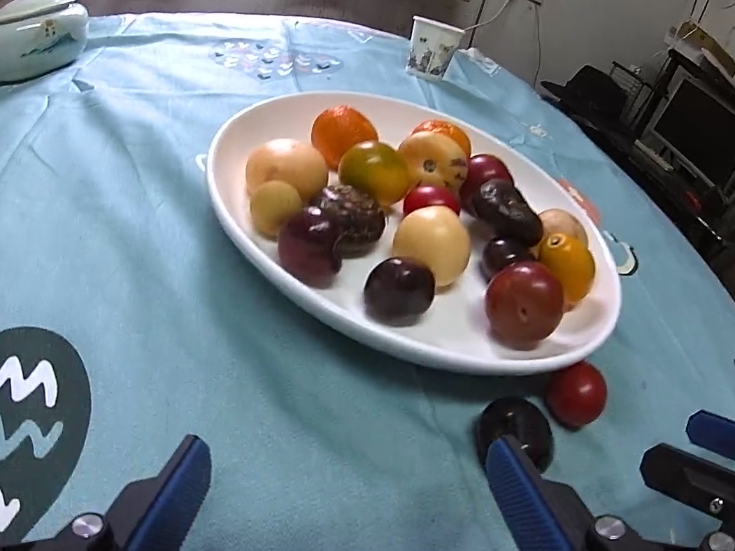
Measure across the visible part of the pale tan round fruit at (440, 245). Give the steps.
True size: about 3.8 cm
Edges: (403, 219), (467, 264)
Size in the image = sqrt((467 - 403)^2 + (264 - 219)^2) = 78 px
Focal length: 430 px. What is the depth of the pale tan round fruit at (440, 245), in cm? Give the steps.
Depth = focal length * true size / size in the image = 430 * 3.8 / 78 = 20.9 cm
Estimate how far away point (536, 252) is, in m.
0.230
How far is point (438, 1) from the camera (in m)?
0.936
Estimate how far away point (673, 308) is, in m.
0.286
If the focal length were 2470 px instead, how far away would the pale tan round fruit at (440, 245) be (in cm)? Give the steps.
Depth = focal length * true size / size in the image = 2470 * 3.8 / 78 = 120.3 cm
